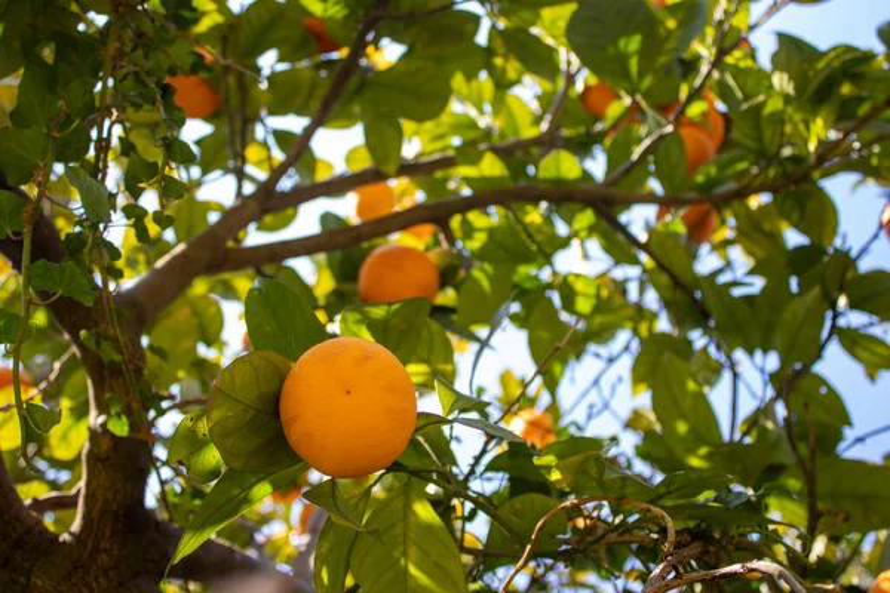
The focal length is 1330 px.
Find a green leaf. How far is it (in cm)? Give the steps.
Pixel: (230, 503)
Edge pixels: (168, 565), (303, 463)
Apparent size = √((303 − 168)² + (565 − 463)²) = 169 px
Physical size ≈ 9.6 cm
Depth = focal length × physical size / apparent size = 1330 × 9.6 / 169 = 75.6 cm
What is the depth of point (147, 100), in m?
0.863
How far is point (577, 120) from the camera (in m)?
1.444
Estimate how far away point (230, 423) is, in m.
0.716
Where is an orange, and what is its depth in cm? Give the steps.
Pixel: (349, 406)
Edge pixels: (335, 338), (361, 475)
Apparent size = √((361 − 335)² + (475 − 338)²) = 139 px
Physical size ≈ 7.5 cm
Depth = focal length × physical size / apparent size = 1330 × 7.5 / 139 = 71.8 cm
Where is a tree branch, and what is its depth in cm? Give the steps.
Pixel: (442, 215)
Edge pixels: (215, 260), (745, 193)
Apparent size = √((745 − 215)² + (260 − 193)²) = 534 px
Physical size ≈ 46.4 cm
Depth = focal length × physical size / apparent size = 1330 × 46.4 / 534 = 115.6 cm
